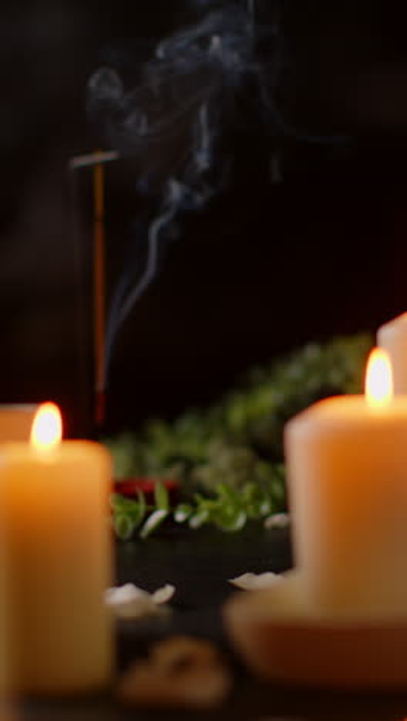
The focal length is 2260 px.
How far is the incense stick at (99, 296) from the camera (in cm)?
266.4
